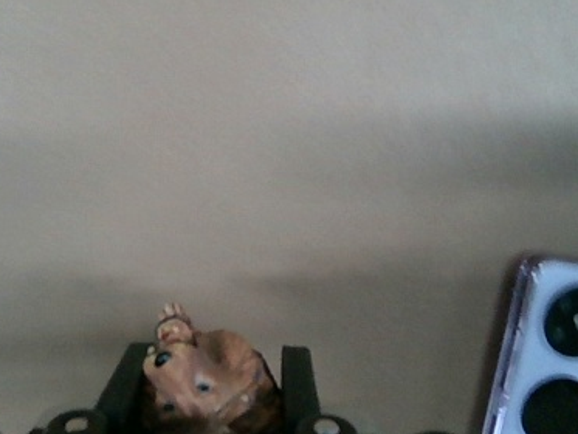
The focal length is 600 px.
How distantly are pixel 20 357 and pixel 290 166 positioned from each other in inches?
5.15

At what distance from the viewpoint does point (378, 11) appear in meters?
0.233

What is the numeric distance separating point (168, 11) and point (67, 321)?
127mm

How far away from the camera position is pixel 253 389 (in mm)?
127

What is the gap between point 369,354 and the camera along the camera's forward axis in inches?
10.09

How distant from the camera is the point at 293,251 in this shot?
24.4 centimetres

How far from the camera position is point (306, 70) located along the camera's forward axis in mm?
232

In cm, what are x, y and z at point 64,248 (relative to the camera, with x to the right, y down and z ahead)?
(-8.8, 1.2, 23.0)

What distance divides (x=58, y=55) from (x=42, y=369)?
0.124m

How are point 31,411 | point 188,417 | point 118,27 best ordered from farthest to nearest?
1. point 31,411
2. point 118,27
3. point 188,417

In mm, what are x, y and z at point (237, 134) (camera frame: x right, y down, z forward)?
(-20, -33, 233)

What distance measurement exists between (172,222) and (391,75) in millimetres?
104

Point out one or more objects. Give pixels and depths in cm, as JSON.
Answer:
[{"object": "lion statue", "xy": [206, 408], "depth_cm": 12.1}]

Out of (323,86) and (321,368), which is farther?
(321,368)

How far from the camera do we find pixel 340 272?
0.248m

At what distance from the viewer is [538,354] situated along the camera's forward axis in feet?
0.818

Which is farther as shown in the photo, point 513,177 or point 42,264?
point 513,177

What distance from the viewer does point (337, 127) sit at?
0.238m
